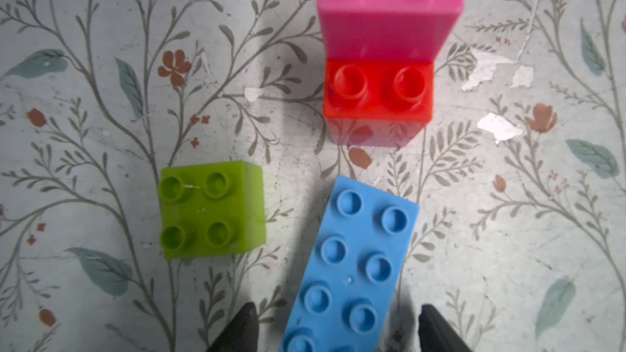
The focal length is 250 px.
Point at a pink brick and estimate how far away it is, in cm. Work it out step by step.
Position in the image: (390, 13)
Edges: (317, 8), (462, 8)
Size in the image = 462 - 317 = 145 px
Real size ≈ 3.1 cm
Depth = focal length · real size / size in the image = 250 · 3.1 / 145 = 5.3 cm
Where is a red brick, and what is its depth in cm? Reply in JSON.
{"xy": [377, 90], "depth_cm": 7.1}
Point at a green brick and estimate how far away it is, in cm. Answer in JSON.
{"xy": [211, 211], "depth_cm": 9.0}
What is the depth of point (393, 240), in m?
0.09
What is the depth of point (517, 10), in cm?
11.1
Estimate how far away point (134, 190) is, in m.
0.11
